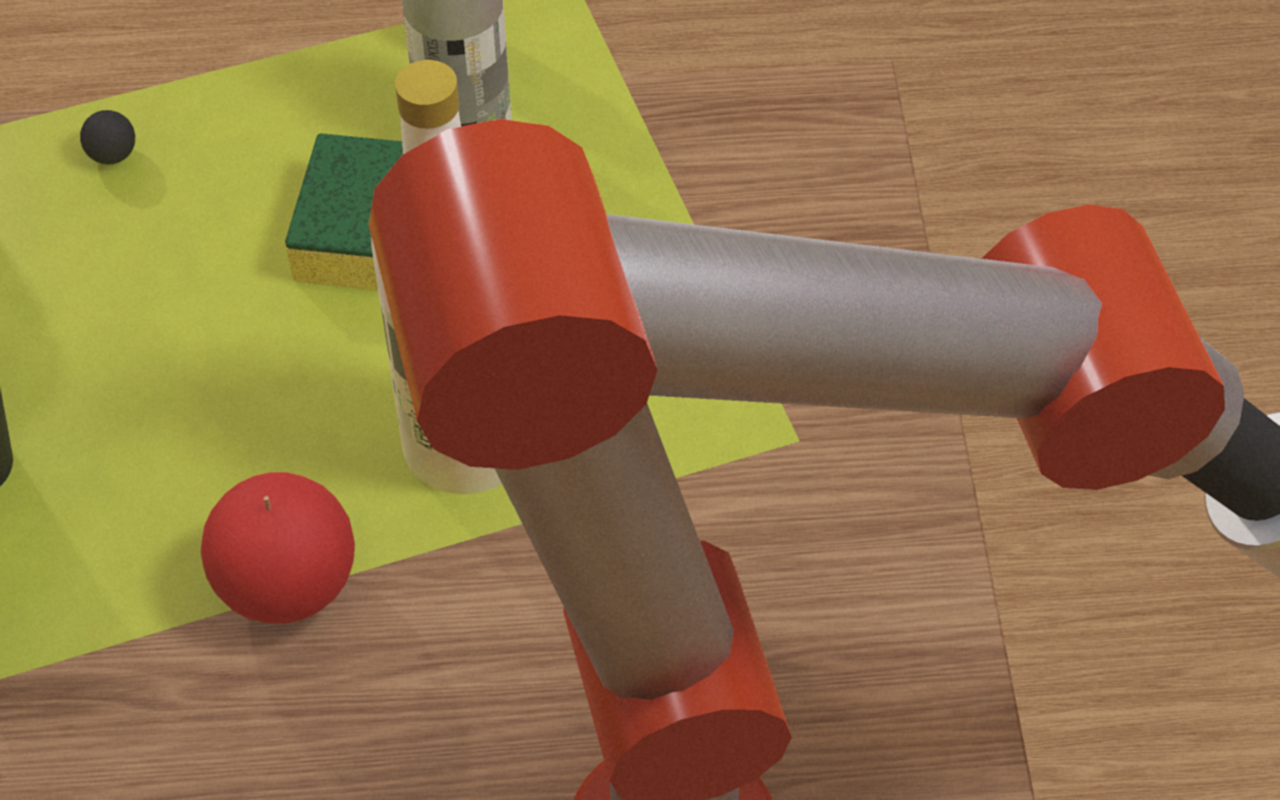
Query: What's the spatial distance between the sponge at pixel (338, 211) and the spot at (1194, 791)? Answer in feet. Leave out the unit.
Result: 3.9
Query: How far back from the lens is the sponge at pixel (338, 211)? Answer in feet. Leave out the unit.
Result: 4.7
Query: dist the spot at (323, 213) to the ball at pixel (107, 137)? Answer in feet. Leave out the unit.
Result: 0.5
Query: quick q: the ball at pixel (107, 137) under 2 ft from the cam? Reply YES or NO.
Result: NO
